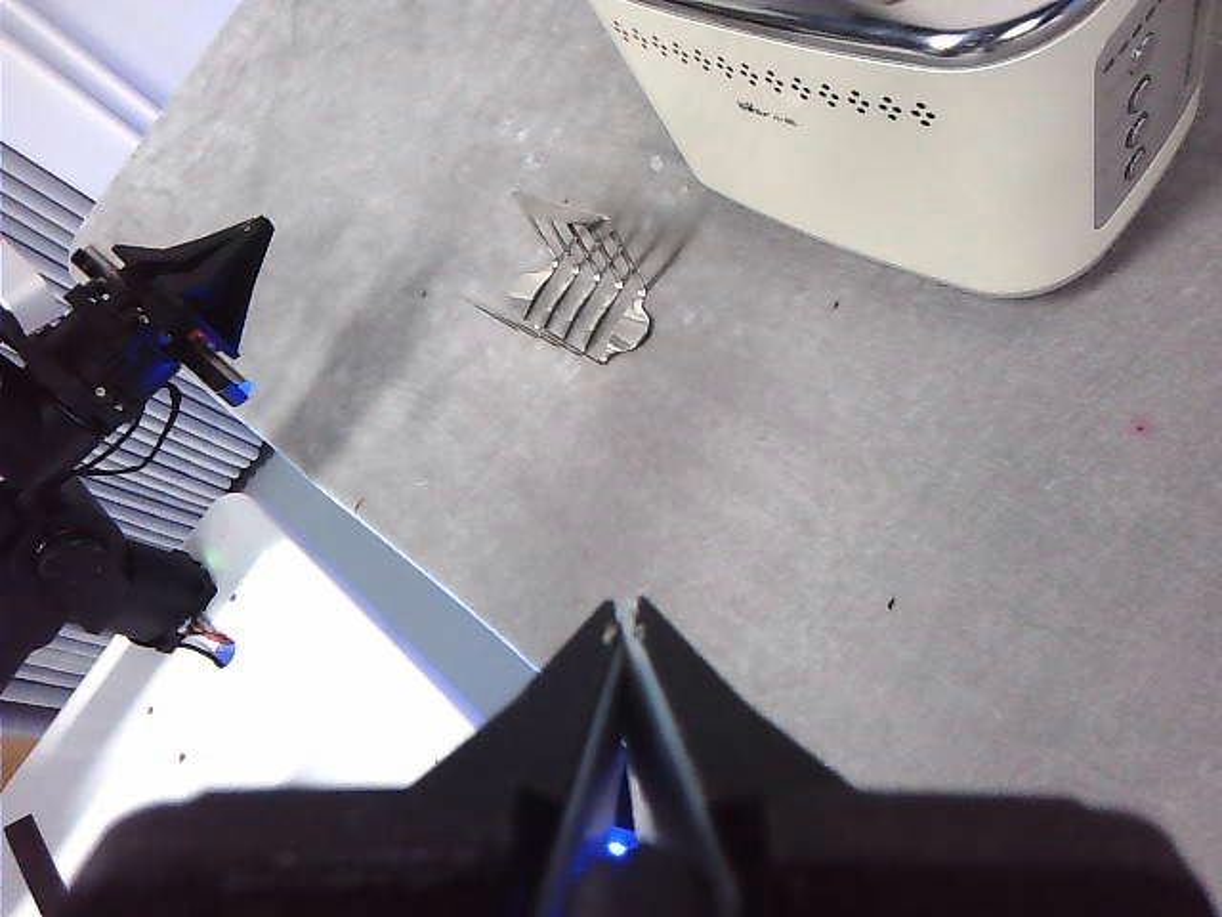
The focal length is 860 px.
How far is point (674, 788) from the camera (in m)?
0.088
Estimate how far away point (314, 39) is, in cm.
79.1
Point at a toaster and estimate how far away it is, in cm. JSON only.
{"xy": [936, 115], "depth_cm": 30.7}
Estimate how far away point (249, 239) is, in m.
0.491
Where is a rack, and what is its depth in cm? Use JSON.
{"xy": [583, 285], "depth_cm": 54.5}
